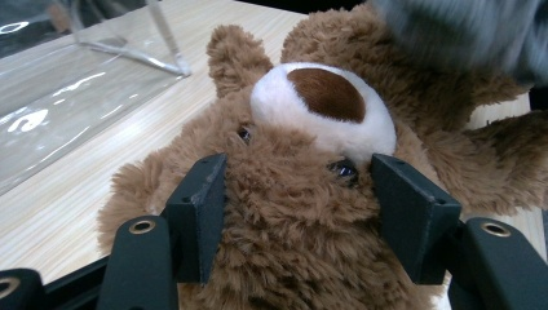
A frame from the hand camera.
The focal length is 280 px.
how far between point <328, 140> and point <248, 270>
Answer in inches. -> Approximately 2.1 in.
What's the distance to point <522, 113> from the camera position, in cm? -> Approximately 28.7 cm.
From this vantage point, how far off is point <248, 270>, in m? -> Approximately 0.081 m.
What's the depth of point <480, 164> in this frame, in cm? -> Approximately 14.0 cm.
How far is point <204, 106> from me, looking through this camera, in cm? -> Approximately 29.3 cm.
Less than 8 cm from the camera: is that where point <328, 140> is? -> No.
